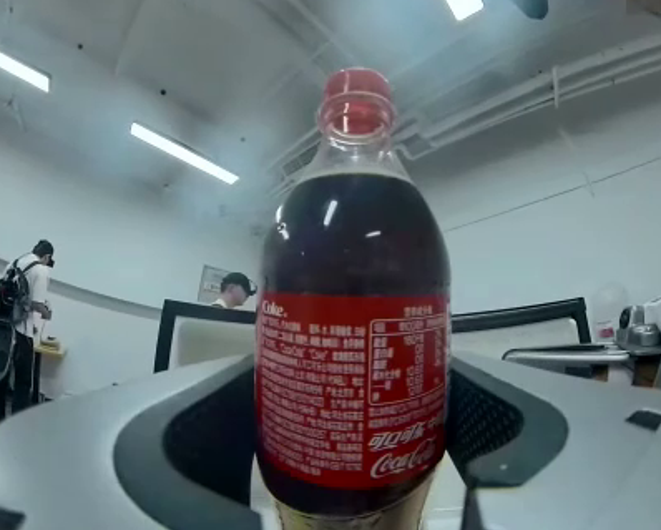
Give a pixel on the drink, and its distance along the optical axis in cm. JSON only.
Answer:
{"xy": [354, 386], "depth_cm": 6.6}

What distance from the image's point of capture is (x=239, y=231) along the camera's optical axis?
4.330 metres

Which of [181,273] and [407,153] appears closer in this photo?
[407,153]

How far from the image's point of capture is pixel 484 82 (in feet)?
6.089

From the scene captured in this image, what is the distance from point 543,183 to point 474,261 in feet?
3.063

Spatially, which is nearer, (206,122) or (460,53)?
(460,53)

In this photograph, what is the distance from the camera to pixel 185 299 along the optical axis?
349.9 centimetres

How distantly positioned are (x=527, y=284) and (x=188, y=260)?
13.789 feet

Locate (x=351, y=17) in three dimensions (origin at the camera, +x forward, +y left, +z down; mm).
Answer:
(1487, -126, -2045)

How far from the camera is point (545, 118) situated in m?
1.587

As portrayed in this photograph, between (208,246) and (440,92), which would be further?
(208,246)

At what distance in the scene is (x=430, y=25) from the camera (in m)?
1.461

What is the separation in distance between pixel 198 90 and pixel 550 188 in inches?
139.50

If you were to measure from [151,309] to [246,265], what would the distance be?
5.595ft

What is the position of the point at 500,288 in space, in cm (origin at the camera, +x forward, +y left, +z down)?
(183.4, -141.3, 23.0)

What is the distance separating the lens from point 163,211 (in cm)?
335.5

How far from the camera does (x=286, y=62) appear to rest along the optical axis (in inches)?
74.75

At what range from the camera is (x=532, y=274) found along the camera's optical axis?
5.433 feet
